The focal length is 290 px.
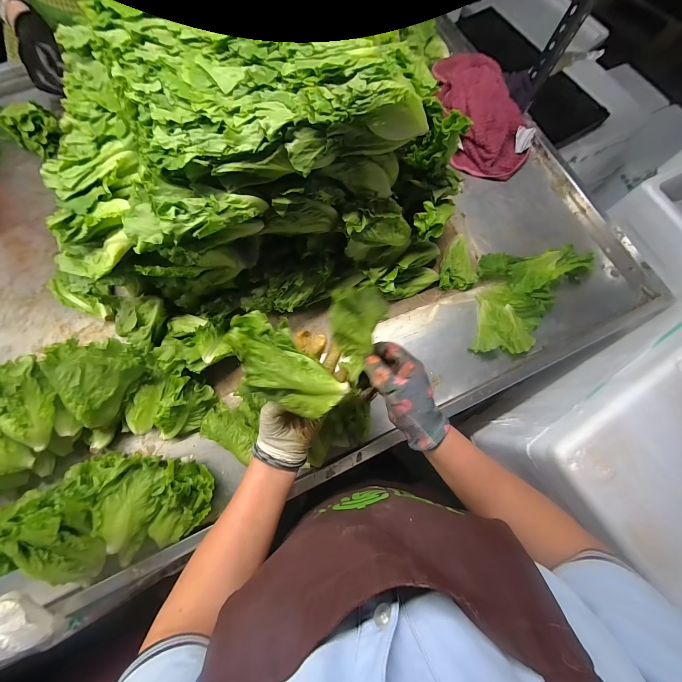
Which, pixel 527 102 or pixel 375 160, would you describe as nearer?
pixel 375 160

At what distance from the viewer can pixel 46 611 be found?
378 millimetres

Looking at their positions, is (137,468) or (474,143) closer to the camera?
(137,468)

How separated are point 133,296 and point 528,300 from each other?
2.175 ft

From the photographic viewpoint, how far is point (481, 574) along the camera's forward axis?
0.668 feet

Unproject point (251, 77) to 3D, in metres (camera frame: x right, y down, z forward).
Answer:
(-0.092, -0.269, 0.297)

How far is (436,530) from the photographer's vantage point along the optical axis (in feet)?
0.784

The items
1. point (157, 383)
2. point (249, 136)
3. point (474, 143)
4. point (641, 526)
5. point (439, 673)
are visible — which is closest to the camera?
point (439, 673)

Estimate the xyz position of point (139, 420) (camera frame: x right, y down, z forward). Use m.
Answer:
(-0.301, 0.119, 0.434)

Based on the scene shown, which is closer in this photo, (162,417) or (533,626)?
(533,626)

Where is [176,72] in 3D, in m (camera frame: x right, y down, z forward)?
(-0.173, -0.282, 0.305)

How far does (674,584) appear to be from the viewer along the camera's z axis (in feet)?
1.076

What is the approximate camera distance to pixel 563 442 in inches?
14.20

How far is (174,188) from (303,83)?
0.174 metres

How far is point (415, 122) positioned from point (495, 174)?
372 mm

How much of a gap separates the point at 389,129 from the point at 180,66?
0.231m

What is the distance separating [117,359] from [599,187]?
192.3 centimetres

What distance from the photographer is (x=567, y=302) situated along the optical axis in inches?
22.00

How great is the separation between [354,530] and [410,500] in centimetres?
8.3

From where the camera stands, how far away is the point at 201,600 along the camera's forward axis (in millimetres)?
288

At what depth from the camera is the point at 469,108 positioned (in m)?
0.584

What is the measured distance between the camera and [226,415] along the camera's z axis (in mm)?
443

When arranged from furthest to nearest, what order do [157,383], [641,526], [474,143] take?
1. [474,143]
2. [157,383]
3. [641,526]
